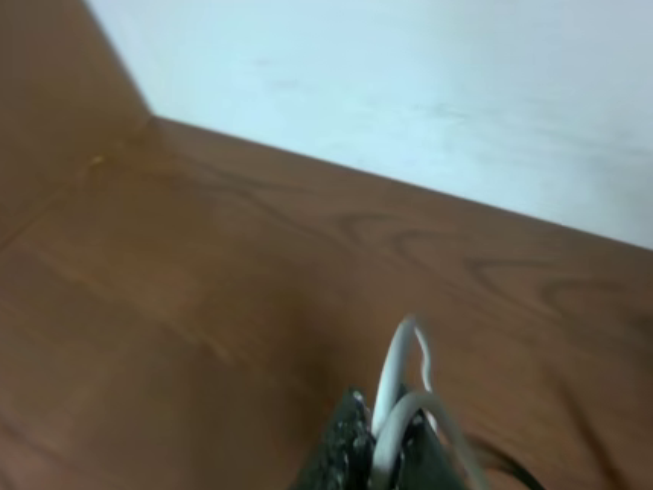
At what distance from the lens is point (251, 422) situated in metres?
0.561

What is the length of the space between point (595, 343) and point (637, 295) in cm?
8.3

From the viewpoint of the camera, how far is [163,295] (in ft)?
2.326

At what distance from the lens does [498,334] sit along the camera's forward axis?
0.557 meters

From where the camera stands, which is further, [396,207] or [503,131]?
[396,207]

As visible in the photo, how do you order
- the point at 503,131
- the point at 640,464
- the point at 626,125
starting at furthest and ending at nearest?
the point at 503,131 → the point at 626,125 → the point at 640,464

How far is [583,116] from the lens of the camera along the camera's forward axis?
504mm

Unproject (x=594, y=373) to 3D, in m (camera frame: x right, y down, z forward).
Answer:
(0.287, 0.137, 0.503)

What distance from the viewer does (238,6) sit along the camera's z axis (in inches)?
26.40

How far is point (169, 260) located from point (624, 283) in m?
0.616

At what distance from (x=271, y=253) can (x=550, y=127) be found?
1.314 feet

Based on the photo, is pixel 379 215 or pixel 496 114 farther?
pixel 379 215

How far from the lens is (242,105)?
83.0 cm

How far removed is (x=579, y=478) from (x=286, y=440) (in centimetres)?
29.7

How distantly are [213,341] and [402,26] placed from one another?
0.444 metres

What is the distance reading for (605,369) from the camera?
0.504 metres

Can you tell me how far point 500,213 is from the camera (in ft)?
2.190

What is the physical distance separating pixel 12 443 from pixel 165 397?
0.192 m

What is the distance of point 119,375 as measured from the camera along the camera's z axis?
64.2 centimetres

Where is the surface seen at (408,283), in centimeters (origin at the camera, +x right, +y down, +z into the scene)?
(10.7, 5.0, 62.8)

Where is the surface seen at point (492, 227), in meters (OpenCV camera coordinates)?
(0.226, -0.024, 0.655)

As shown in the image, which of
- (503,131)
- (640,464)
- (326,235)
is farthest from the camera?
(326,235)
